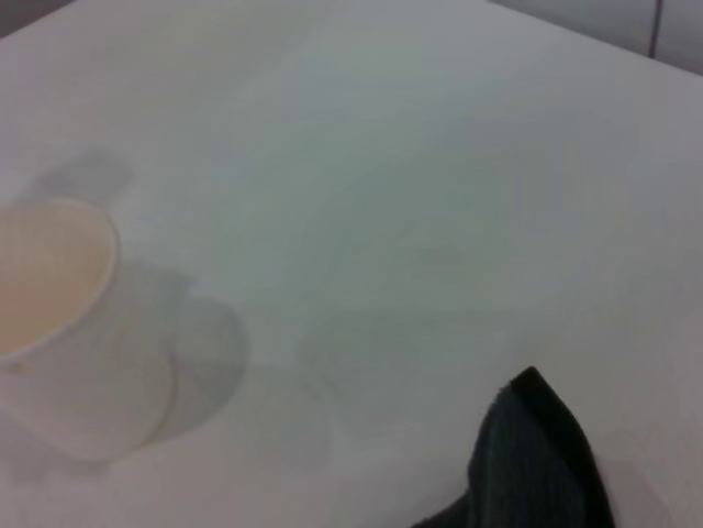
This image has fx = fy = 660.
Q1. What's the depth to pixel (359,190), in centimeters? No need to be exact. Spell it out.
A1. thirty-five centimetres

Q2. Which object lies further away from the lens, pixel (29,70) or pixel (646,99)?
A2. pixel (29,70)

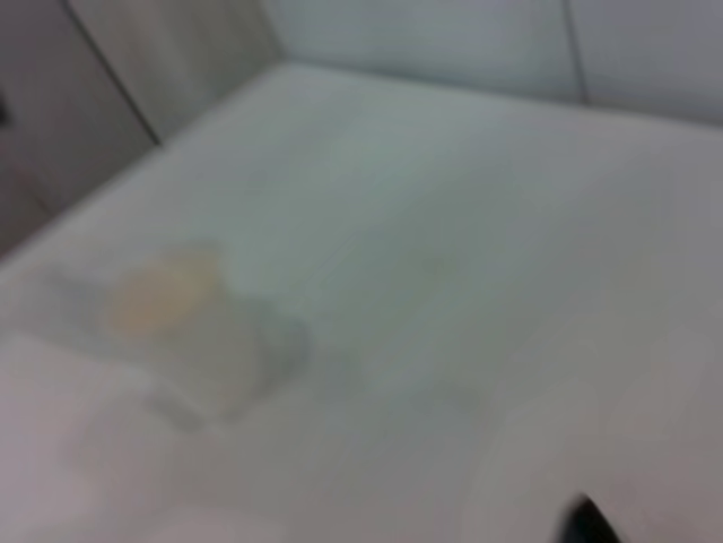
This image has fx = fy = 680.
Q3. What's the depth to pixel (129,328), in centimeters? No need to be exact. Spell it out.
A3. thirty-eight centimetres

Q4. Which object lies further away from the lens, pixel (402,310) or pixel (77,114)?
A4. pixel (77,114)

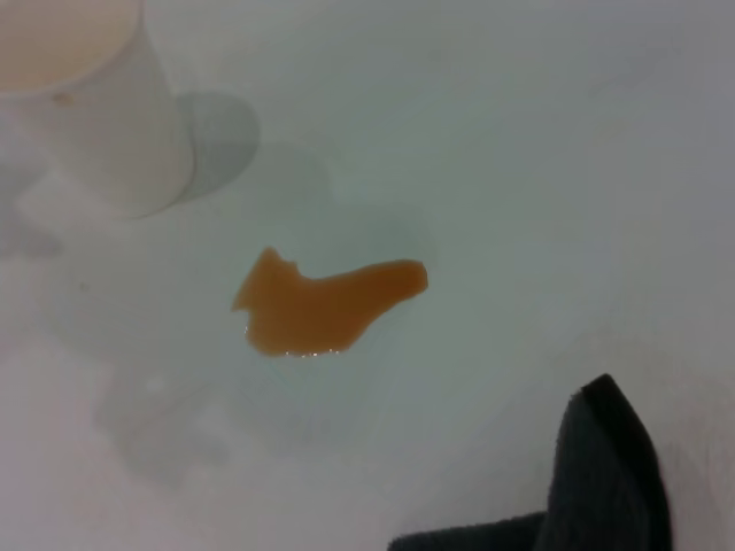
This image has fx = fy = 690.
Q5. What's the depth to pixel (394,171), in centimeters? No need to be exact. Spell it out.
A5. thirty-one centimetres

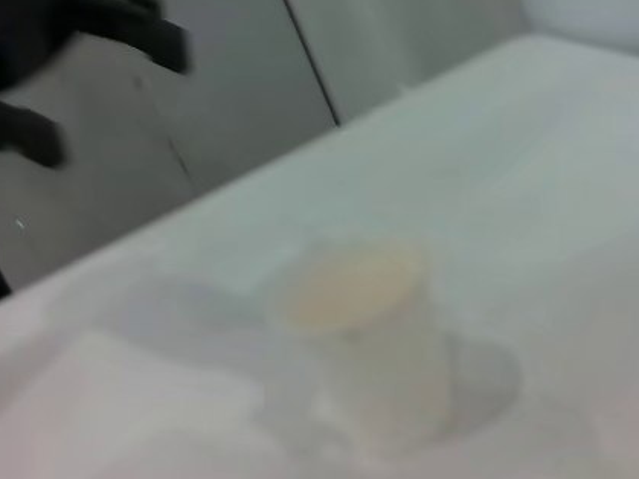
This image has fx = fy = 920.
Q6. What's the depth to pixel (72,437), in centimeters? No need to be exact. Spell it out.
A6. fifty-three centimetres

